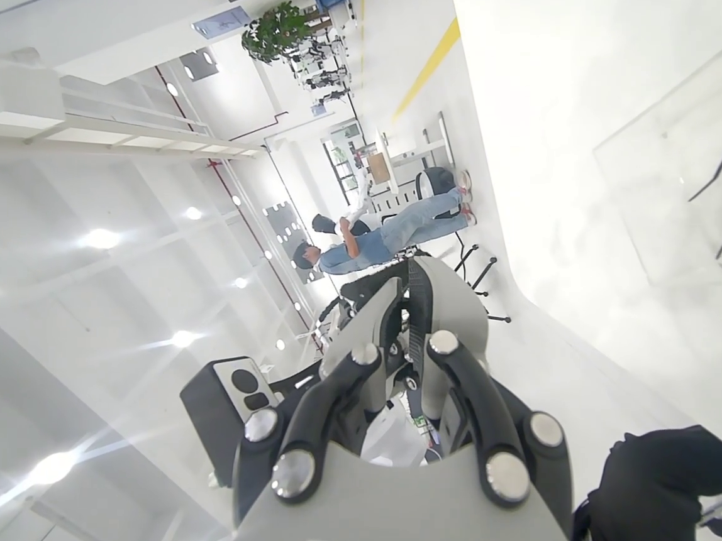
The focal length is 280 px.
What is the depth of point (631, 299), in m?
0.234
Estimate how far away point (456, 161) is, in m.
2.469
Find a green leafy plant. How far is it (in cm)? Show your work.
Location: (282, 28)
Opposite edges: (248, 52), (302, 14)
Span in pixels = √((302 - 248)² + (52 - 14)²) = 66 px
Physical span ≈ 107.3 cm
Distance = focal length × physical span / span in pixels = 280 × 107.3 / 66 = 455.2 cm
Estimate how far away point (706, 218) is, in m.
0.159
